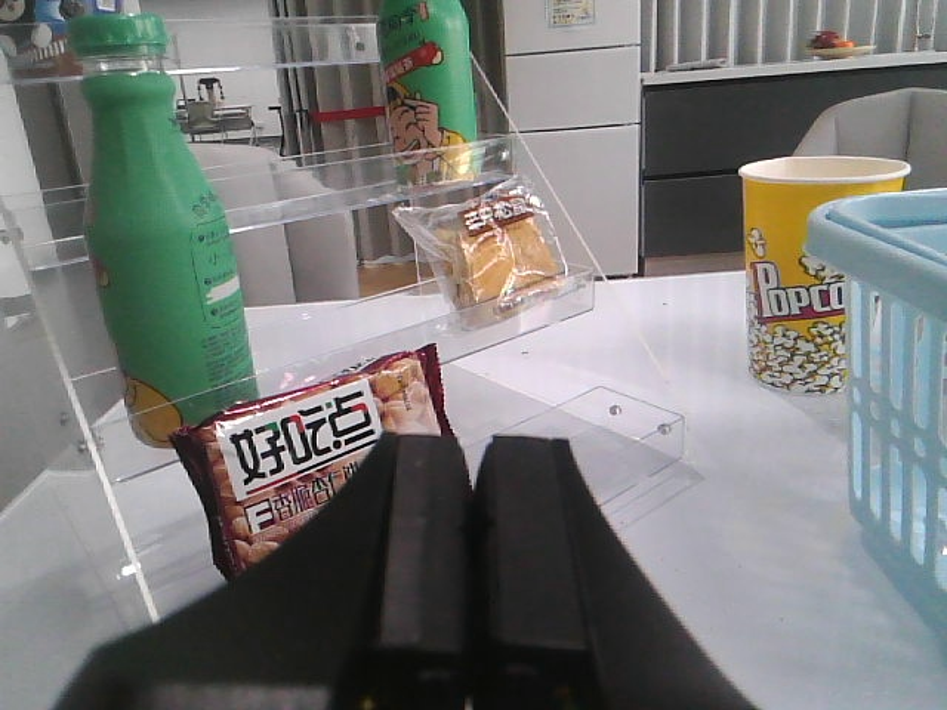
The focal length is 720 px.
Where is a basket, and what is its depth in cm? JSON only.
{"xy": [885, 240], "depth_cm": 31.7}
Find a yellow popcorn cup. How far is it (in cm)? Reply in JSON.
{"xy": [793, 292], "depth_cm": 56.1}
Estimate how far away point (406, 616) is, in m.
0.075
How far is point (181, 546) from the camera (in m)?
0.463
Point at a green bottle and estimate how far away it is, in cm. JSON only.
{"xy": [163, 258], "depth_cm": 33.9}
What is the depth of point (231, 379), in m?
0.371
